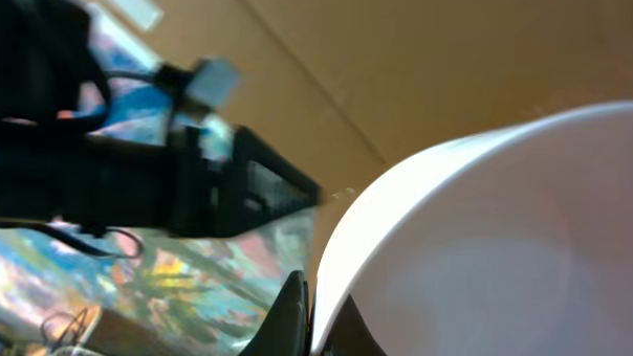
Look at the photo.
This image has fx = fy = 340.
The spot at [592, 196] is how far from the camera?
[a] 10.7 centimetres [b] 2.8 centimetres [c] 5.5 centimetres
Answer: [a]
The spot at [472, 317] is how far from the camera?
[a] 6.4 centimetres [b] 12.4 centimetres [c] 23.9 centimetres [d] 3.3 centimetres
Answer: [b]
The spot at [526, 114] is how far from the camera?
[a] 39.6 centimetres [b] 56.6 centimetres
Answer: [b]
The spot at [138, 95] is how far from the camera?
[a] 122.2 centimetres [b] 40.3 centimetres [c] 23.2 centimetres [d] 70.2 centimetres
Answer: [d]
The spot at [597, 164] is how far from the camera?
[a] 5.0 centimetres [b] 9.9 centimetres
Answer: [b]
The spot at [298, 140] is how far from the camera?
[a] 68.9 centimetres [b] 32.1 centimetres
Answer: [a]
